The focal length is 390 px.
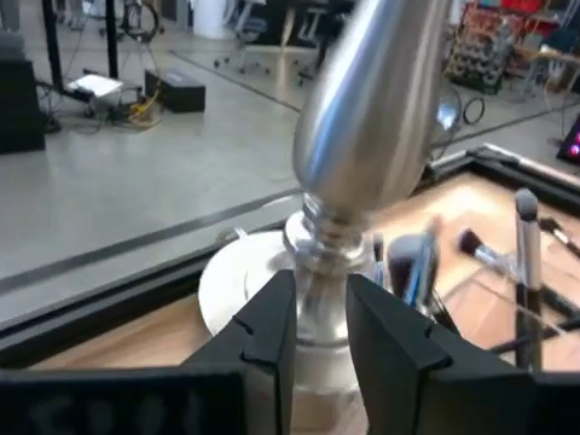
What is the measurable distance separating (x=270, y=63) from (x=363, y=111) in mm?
4988

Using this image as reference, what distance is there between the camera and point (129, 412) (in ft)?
0.12

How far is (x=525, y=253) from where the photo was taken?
0.19 metres

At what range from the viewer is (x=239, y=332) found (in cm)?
7.0

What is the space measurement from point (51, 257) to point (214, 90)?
8.905 feet

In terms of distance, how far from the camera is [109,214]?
5.872ft

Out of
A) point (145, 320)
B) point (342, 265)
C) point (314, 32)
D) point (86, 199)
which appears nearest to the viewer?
point (342, 265)

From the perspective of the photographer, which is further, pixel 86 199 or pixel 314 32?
pixel 314 32

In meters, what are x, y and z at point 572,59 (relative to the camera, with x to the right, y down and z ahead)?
(2.912, -1.628, 4.008)

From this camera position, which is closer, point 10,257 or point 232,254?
point 232,254

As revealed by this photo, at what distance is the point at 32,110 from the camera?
2.10 meters

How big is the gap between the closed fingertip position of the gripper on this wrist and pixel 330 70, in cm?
8.8

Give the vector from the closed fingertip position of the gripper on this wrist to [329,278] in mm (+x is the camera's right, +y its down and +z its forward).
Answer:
(9, 10, 85)

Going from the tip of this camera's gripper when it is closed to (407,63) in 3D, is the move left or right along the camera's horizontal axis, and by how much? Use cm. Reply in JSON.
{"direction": "right", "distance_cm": 3.2}

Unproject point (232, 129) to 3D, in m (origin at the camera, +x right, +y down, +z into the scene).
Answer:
(-0.438, -0.667, 2.988)

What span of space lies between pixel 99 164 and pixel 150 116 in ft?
2.92

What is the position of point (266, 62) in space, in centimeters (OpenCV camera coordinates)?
(-29.0, -190.5, 480.5)

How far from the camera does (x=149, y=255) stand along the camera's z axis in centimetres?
159.5

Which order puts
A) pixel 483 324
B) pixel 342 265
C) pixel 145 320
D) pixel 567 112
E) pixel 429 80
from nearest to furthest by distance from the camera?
pixel 429 80
pixel 342 265
pixel 145 320
pixel 483 324
pixel 567 112

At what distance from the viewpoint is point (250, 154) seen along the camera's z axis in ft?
8.71

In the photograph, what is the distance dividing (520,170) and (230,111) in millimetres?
3042

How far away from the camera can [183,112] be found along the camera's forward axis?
3.18 metres

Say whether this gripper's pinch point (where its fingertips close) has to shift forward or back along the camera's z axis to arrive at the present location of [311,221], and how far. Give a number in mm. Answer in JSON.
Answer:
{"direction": "forward", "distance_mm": 76}

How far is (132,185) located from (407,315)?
7.070ft

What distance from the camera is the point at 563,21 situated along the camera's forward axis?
399.2 cm

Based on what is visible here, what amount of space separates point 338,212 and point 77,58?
13.565 ft
